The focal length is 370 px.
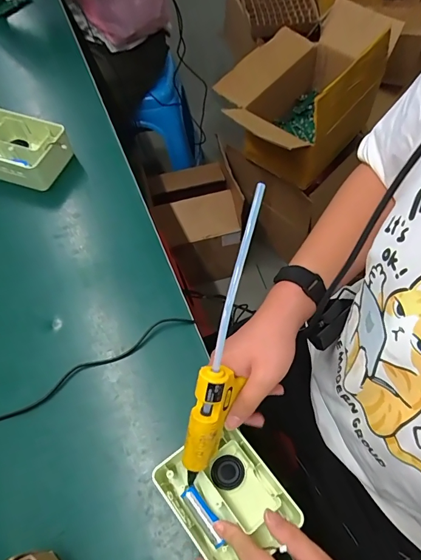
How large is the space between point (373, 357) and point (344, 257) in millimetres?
133

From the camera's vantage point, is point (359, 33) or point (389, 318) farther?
point (359, 33)

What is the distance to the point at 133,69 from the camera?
1218 mm

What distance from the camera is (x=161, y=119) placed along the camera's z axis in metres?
1.333

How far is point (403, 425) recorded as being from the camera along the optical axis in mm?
316

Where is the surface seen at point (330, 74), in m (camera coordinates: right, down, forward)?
(0.362, -0.597, 1.178)

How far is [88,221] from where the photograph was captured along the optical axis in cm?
64.3

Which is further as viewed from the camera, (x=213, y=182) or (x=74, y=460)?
(x=213, y=182)

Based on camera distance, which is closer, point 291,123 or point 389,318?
point 389,318

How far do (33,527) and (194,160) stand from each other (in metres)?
1.315

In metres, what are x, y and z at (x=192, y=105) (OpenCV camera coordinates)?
(-0.054, -0.623, 1.486)

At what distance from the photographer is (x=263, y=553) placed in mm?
333

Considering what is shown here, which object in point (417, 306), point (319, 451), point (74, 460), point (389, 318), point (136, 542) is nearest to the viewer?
point (417, 306)

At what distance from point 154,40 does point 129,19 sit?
16.7 cm

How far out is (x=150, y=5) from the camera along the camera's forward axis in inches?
43.35

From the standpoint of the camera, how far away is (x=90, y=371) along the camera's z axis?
0.497 meters

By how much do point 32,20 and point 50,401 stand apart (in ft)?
3.115

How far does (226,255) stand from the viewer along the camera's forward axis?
1326 millimetres

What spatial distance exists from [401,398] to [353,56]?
3.783 feet

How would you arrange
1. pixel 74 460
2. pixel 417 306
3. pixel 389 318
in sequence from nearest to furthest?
pixel 417 306 < pixel 389 318 < pixel 74 460

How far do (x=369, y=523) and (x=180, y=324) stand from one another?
1.316 feet

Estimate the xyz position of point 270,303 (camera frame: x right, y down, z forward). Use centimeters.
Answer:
(6.8, 2.8, 41.9)

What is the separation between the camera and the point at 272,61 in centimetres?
114.4
